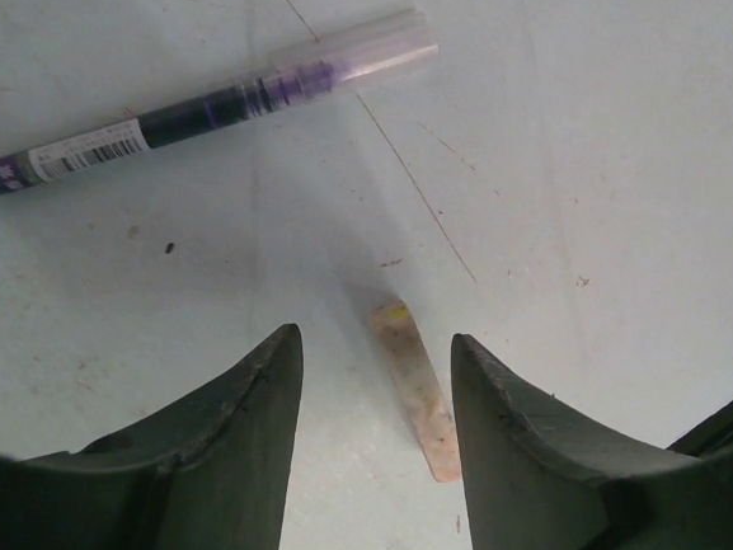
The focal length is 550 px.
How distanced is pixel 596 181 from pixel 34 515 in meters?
0.17

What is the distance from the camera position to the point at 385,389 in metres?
0.17

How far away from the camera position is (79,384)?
165 mm

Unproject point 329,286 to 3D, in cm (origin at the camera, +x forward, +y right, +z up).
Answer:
(16.7, -1.1, -0.4)

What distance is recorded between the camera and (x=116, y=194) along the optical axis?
0.16m

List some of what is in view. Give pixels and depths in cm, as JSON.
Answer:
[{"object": "purple pen", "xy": [181, 107], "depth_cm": 14.7}, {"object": "small beige strip", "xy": [416, 386], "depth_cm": 15.8}]

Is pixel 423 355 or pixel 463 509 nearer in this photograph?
pixel 423 355

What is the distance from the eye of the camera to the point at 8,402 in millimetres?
164

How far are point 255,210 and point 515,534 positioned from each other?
0.373ft

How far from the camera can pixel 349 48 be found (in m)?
0.15

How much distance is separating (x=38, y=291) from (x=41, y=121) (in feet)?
0.16

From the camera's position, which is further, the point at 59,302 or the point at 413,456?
the point at 413,456

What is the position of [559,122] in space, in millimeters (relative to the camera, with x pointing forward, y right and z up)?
(165, 59, 46)

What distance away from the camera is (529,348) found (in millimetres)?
178

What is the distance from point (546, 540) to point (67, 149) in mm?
144

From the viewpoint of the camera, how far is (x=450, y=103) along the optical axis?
16.1 centimetres

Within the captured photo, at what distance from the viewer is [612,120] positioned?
0.546 ft
